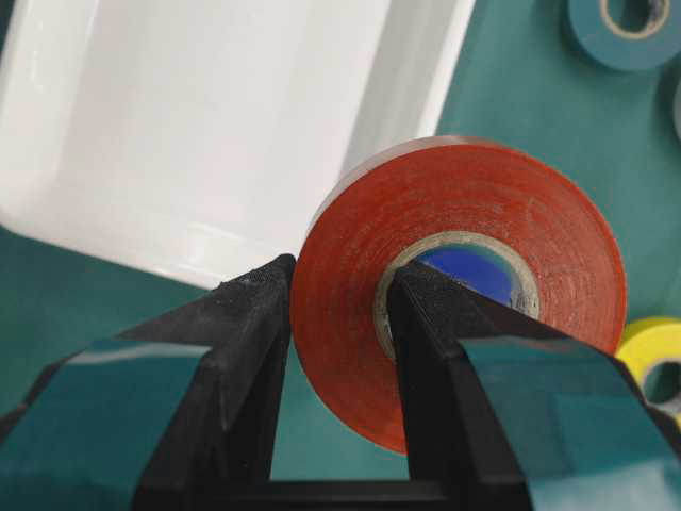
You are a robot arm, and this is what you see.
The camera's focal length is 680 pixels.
Which one is closer to the lens, point (537,427) or point (321,119), in this image? Reply in plain English.
Answer: Comparing point (537,427) with point (321,119), the nearer to the camera is point (537,427).
Which one is closer to the lens, the red tape at (487,192) or point (358,141), in this image? Reply in plain English.
Answer: Comparing the red tape at (487,192) with point (358,141), the nearer to the camera is the red tape at (487,192).
How far off is point (349,164) from whoever took this picture? Reply in plain English.
Answer: The depth of point (349,164) is 15.2 inches.
In three-dimensional space, how far apart are point (358,141) and the red tape at (487,192)? Reply in plain English.
Answer: From point (358,141) to the red tape at (487,192) it is 9.9 inches.
Depth estimate for point (306,444), please. Reply in plain English.
Answer: Looking through the camera, point (306,444) is about 16.1 inches away.
Estimate depth: point (612,196). Reply in plain English.
Answer: In this image, the depth of point (612,196) is roughly 15.4 inches.
